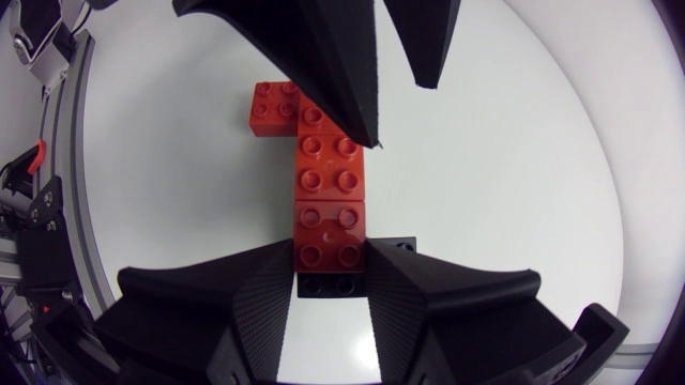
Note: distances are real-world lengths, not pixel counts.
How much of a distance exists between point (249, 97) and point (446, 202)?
19.7cm

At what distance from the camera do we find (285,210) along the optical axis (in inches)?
7.02

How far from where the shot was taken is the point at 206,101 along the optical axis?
193mm

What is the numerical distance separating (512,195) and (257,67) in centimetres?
29.5

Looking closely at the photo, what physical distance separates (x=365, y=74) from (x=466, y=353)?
0.212ft

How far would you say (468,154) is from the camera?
21.6cm

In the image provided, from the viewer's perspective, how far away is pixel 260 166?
18.5cm

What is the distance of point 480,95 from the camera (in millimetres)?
243

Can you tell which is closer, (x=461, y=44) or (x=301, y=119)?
(x=301, y=119)

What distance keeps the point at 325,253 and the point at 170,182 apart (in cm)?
15.0

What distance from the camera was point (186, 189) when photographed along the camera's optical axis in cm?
17.1

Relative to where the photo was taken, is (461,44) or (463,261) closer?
(463,261)

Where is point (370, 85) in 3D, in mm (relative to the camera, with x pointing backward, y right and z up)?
(-61, 10, 26)

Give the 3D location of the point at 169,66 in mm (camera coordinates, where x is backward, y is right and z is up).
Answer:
(-198, -177, 123)

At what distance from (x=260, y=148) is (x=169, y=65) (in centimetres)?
15.5

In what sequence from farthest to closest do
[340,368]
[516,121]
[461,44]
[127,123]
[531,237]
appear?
[461,44] → [516,121] → [531,237] → [127,123] → [340,368]

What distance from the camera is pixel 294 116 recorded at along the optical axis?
5.71 inches

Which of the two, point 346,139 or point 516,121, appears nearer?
point 346,139

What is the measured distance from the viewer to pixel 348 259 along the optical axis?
10.4cm

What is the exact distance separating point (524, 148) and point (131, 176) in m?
0.43

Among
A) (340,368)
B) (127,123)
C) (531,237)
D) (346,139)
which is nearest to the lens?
(346,139)

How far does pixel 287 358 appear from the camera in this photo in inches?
5.79

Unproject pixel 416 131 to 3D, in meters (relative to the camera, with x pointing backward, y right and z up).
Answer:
(-0.213, 0.077, 0.046)
